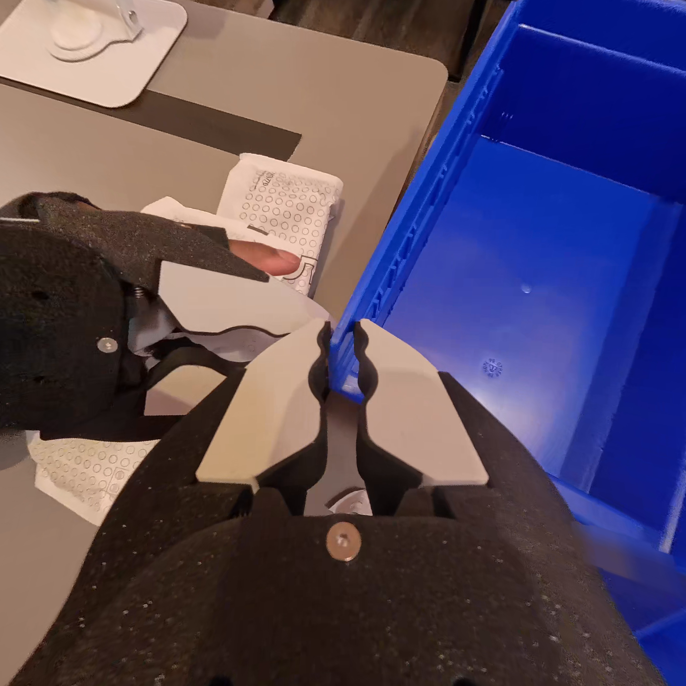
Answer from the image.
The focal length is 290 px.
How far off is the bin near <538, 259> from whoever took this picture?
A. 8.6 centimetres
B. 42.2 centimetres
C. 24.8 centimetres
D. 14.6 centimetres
C
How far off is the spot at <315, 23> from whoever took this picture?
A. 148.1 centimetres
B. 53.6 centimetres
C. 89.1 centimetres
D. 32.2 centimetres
A
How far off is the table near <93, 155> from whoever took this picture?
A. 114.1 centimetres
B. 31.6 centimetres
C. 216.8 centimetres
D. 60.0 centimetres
B
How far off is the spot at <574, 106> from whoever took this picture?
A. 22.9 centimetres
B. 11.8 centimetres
A
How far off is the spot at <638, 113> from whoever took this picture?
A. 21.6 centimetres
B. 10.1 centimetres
A
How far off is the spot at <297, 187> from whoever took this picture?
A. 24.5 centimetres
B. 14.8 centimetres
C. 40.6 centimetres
A
